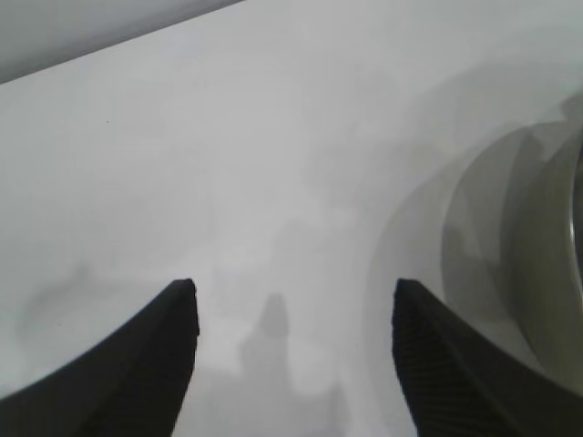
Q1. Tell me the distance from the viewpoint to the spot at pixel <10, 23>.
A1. 0.248 metres

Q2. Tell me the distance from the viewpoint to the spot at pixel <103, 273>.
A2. 0.246 metres

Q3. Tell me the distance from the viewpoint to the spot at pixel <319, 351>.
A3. 0.257 metres

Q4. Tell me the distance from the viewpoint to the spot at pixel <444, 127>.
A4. 0.321 metres

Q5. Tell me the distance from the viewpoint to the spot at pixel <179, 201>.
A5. 0.267 metres

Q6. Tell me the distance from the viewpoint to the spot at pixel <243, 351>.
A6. 0.249 metres

